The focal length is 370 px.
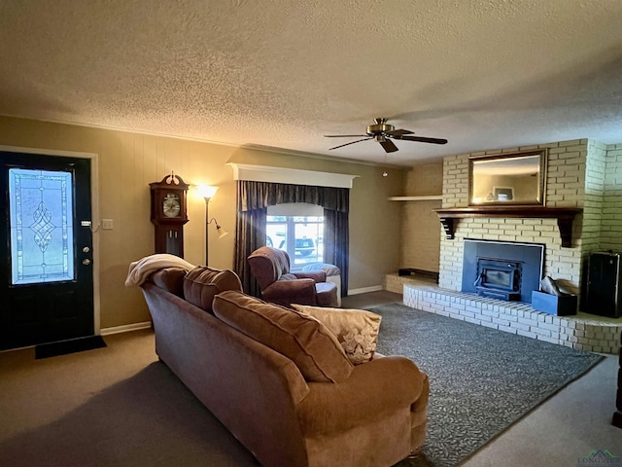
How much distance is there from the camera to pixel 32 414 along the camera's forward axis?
8.14 feet

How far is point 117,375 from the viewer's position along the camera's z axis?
309 cm

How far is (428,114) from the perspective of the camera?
132 inches

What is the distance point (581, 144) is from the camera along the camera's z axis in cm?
424

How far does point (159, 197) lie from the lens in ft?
13.5

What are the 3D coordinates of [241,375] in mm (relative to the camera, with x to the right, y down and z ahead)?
(-349, 711, 1855)

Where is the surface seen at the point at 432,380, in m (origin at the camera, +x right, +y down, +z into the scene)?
(1.01, 1.22, 3.05)

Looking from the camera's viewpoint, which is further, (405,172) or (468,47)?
(405,172)

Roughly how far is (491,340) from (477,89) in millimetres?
2751

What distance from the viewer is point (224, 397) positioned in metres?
2.18

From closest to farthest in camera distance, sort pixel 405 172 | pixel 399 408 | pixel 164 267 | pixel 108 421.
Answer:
pixel 399 408 → pixel 108 421 → pixel 164 267 → pixel 405 172

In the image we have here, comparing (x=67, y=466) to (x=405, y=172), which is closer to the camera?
(x=67, y=466)

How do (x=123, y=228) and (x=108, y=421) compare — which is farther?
(x=123, y=228)

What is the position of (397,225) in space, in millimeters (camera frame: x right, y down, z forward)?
(1613, -155, 6918)

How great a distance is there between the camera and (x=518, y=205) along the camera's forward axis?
4.79 m

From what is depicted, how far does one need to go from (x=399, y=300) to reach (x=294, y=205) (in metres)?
2.27

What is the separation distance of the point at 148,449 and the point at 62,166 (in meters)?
2.98

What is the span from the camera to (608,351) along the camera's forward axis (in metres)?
3.78

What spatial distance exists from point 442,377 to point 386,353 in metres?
0.63

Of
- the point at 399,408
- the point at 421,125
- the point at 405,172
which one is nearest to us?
the point at 399,408

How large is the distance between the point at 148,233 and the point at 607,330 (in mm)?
5046

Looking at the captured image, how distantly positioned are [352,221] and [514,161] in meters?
2.53

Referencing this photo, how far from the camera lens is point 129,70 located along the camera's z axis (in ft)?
7.98
